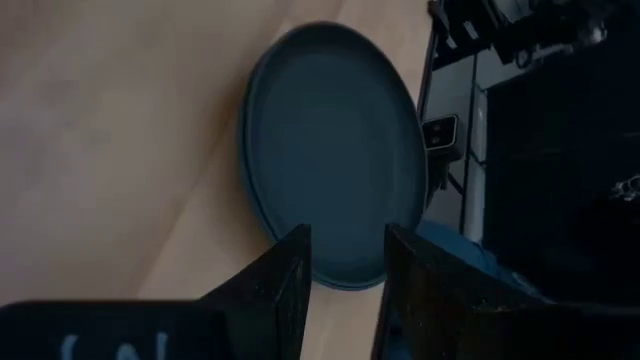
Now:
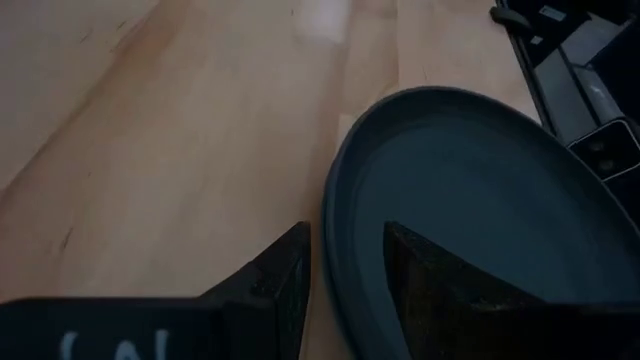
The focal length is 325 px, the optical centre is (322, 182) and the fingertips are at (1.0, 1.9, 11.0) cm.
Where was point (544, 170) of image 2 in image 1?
[398, 128]
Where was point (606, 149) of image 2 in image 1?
[439, 131]
